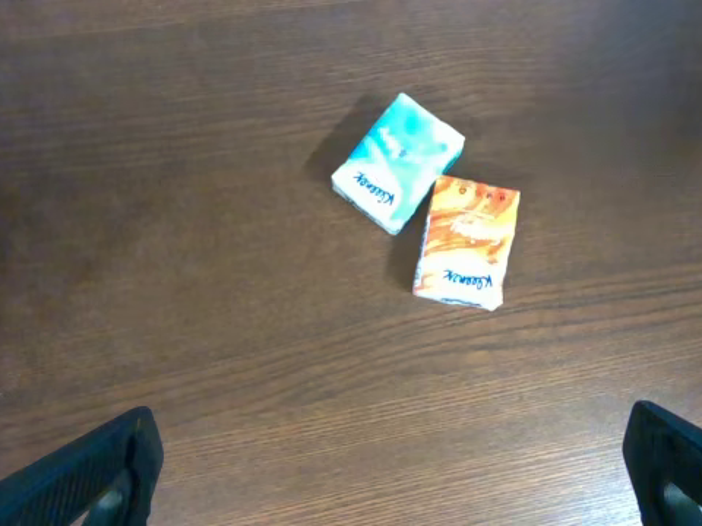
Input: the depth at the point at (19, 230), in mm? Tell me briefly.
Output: The range from the camera to the point at (19, 230) is 319 mm.
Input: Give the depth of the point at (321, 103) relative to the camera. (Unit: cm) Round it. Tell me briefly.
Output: The estimated depth of the point at (321, 103) from the camera is 34 cm.
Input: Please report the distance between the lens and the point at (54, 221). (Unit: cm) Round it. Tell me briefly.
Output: The point at (54, 221) appears at a camera distance of 32 cm.
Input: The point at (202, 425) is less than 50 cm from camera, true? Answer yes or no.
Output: yes
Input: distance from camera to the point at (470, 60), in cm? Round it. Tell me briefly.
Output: The estimated depth of the point at (470, 60) from the camera is 34 cm.
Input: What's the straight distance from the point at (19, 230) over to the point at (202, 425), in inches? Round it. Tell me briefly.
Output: A string stretched from the point at (19, 230) to the point at (202, 425) would measure 7 in.
